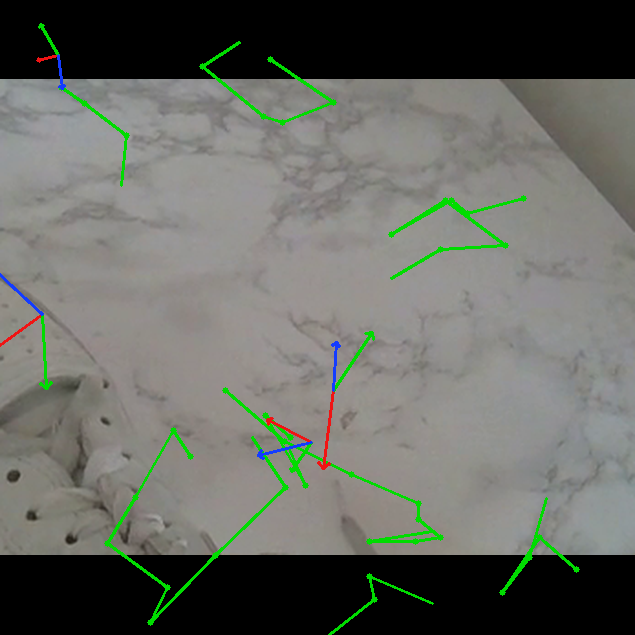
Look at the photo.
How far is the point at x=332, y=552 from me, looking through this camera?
300mm

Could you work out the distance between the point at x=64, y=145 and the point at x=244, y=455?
191mm

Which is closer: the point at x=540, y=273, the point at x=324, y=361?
the point at x=324, y=361

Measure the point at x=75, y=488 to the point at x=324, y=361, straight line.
200mm

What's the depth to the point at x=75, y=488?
182mm

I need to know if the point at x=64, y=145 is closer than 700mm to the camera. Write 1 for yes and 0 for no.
1

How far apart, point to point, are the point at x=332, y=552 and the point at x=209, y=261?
160mm

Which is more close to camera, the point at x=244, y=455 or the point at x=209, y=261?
the point at x=244, y=455

